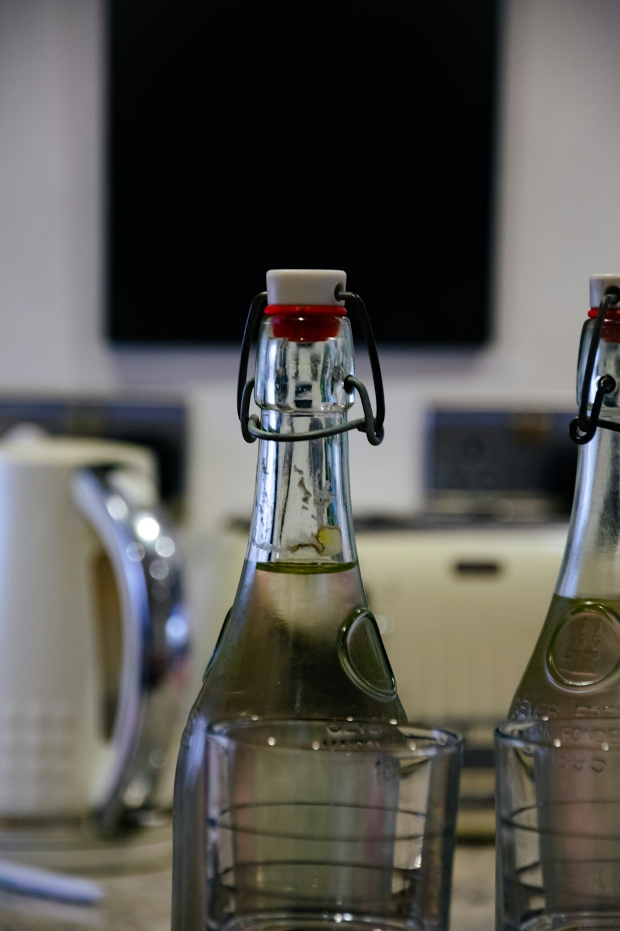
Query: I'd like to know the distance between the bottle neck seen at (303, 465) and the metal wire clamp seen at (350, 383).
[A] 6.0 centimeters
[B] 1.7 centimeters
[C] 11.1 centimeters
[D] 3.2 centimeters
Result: D
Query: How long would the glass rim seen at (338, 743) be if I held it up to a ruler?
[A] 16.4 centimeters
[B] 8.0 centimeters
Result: B
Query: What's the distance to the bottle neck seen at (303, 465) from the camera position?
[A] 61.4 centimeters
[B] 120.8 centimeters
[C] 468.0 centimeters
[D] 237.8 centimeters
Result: A
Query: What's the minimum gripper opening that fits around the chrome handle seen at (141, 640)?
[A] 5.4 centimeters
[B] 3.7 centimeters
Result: B
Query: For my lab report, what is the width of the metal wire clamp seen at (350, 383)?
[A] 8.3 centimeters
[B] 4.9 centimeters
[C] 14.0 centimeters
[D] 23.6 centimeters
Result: B
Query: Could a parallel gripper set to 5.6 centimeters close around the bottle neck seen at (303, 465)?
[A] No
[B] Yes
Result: B
